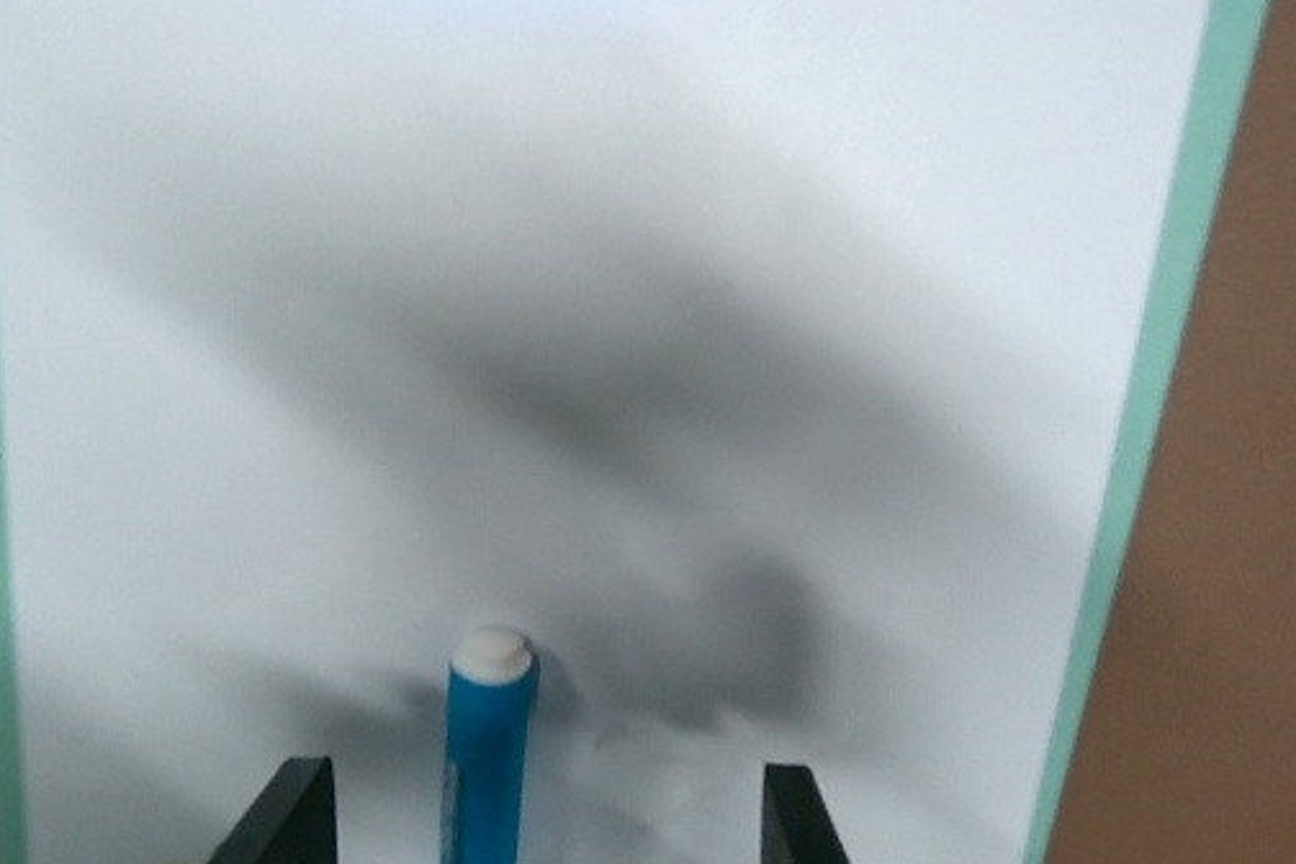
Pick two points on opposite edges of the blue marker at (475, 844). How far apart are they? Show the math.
True size: about 1.5 cm
Edge pixels: (444, 842), (518, 849)
Size in pixels = sqrt((518 - 444)^2 + (849 - 842)^2) = 74 px
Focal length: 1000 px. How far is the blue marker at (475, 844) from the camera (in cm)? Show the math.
Distance from the camera = focal length * true size / size in pixels = 1000 * 1.5 / 74 = 20.3 cm
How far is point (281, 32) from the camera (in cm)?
17.3
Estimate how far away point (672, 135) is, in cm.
17.3
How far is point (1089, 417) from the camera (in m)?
0.18
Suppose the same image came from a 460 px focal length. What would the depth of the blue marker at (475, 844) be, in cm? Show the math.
Distance from the camera = focal length * true size / size in pixels = 460 * 1.5 / 74 = 9.3 cm
